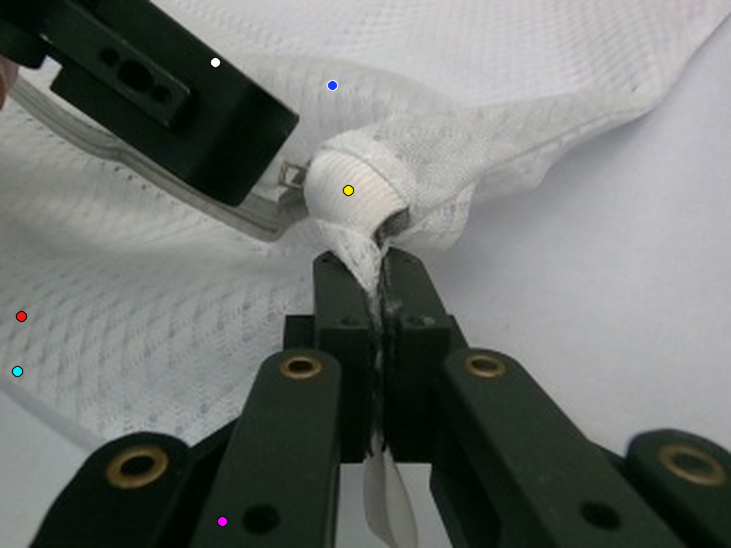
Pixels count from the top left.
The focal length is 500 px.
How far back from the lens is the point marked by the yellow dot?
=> 10.1 cm
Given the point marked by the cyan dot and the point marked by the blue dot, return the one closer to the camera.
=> The point marked by the cyan dot
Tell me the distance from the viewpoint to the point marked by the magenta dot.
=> 4.6 cm
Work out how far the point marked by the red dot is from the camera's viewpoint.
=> 14.9 cm
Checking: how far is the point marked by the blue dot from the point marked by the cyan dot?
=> 14.7 cm
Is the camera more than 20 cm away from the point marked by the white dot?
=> No
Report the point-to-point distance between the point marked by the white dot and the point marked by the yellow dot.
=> 3.6 cm
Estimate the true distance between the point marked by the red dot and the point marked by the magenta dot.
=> 14.1 cm
